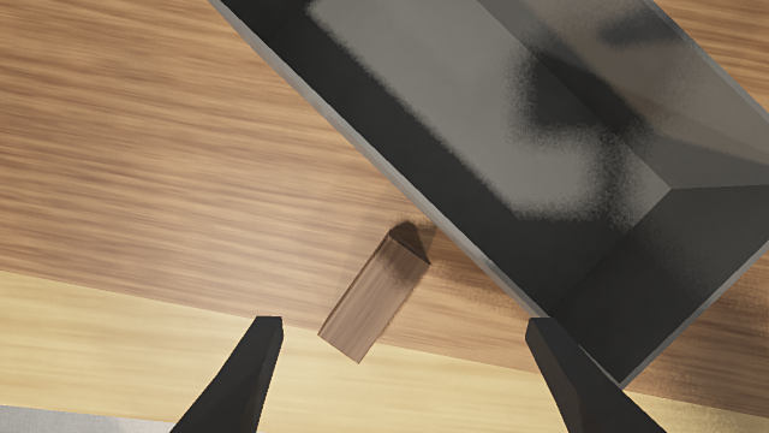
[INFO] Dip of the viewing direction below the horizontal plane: 87 deg
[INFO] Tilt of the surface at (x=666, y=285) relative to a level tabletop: 90 deg
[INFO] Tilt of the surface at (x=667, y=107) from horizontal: 90 deg
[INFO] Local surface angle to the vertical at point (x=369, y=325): 90 deg
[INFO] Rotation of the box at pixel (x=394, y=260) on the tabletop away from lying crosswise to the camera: 55 deg
